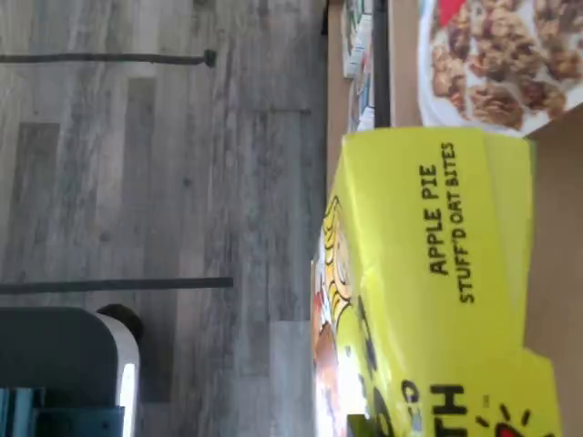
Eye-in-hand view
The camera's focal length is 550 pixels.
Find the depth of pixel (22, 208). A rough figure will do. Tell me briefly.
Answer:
Maybe 105 cm.
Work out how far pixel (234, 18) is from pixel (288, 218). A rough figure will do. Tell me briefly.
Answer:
Estimated: 45 cm.
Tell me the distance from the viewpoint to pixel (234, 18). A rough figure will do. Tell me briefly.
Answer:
I'd say 116 cm.
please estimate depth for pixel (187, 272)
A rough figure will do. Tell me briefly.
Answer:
102 cm.
